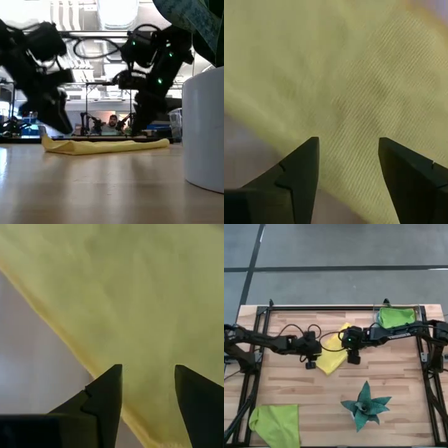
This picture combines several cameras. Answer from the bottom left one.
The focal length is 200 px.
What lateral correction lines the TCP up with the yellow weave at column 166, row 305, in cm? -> About 1.7 cm to the right.
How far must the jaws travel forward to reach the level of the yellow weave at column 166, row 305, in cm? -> Roughly 5.4 cm.
